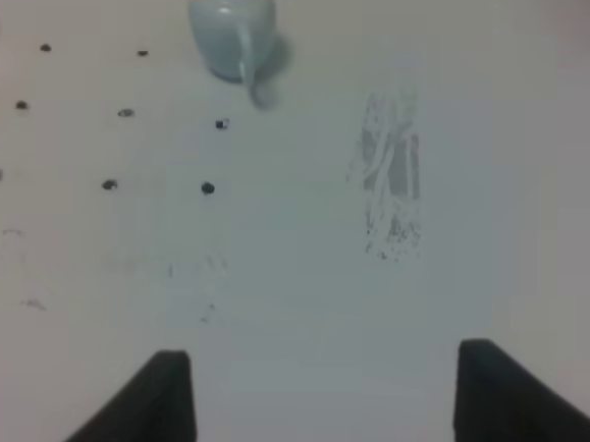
Of the spot at (196, 370) and the teapot near (230, 26), the camera is farther from the teapot near (230, 26).
The spot at (547, 251) and the teapot near (230, 26) are 11.1 in apart.
Comparing the spot at (118, 89) and the spot at (547, 251), the more distant object is the spot at (118, 89).
The Euclidean distance from the spot at (488, 274) to the spot at (203, 256) measures 7.6 in.
In camera coordinates, the spot at (203, 256) has a depth of 16.5 in.
